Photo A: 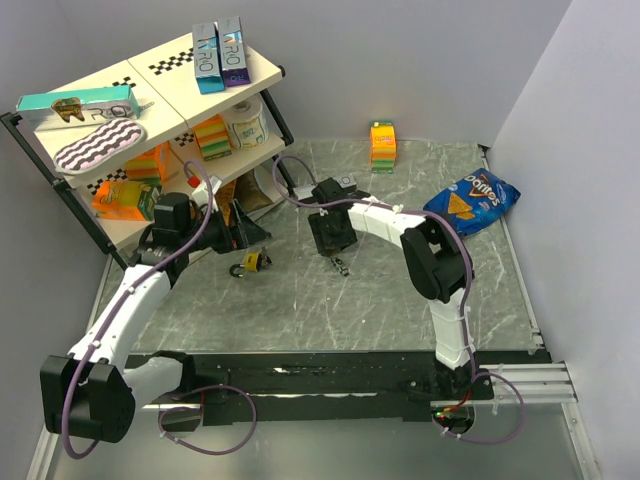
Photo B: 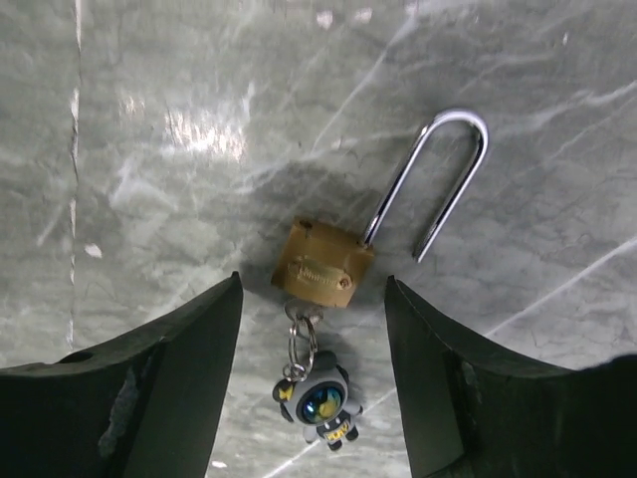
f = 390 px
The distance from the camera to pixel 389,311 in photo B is 0.13m.
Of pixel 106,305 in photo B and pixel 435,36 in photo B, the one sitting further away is pixel 106,305 in photo B.
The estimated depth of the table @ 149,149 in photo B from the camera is 0.13m.
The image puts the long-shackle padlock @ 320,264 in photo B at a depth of 0.13m.
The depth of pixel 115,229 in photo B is 0.15m.
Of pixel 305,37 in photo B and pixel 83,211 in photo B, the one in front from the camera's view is pixel 305,37 in photo B.
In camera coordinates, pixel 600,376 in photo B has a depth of 0.04m.
